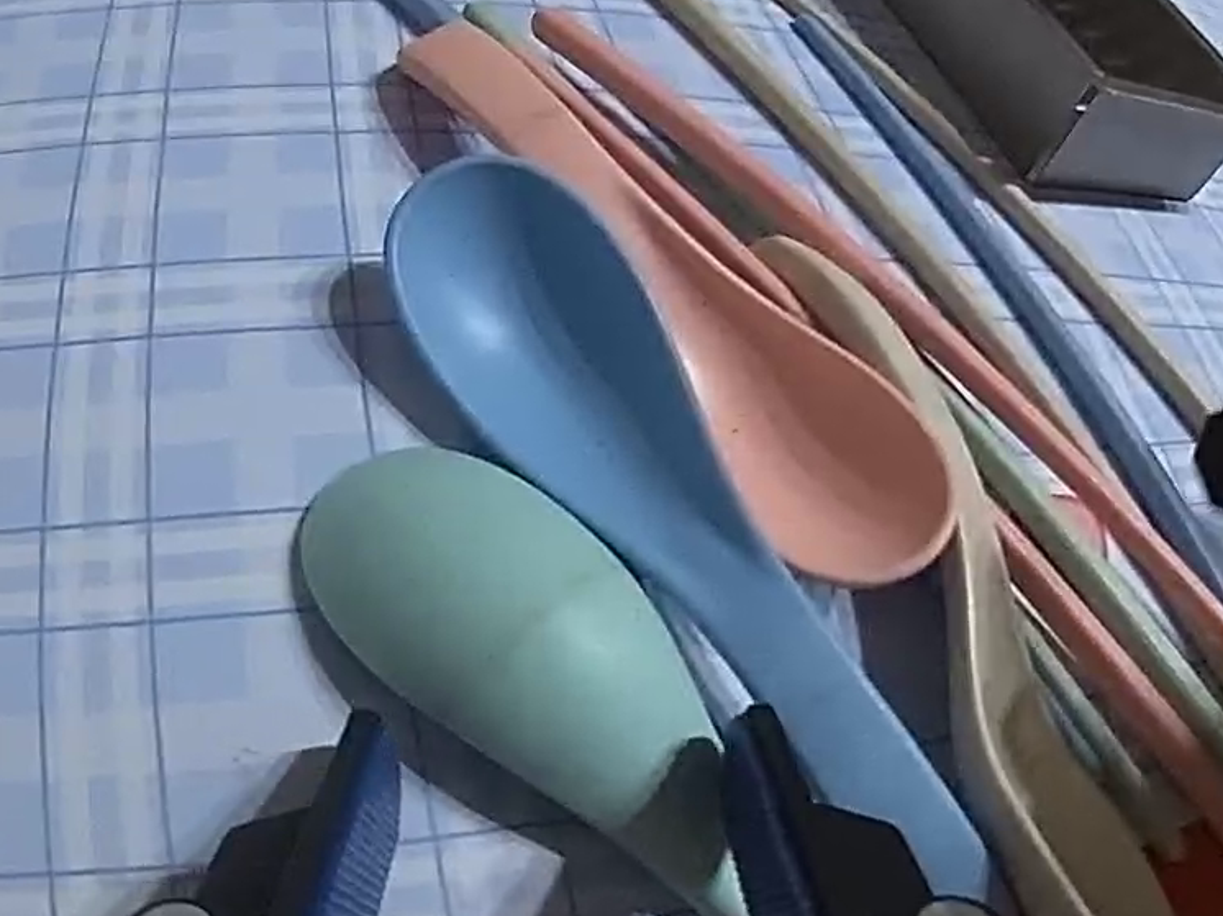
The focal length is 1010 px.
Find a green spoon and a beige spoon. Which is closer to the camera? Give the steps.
Green spoon: at (497, 638), depth ≈ 12.4 cm
Beige spoon: at (992, 654), depth ≈ 15.1 cm
Depths: 12.4 < 15.1
Closer to the camera: green spoon
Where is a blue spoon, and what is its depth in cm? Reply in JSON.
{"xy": [564, 376], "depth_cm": 15.9}
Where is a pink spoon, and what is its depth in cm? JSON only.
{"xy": [776, 408], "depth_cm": 16.2}
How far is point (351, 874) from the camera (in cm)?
9.4
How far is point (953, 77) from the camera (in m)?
0.259
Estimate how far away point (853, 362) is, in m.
0.159
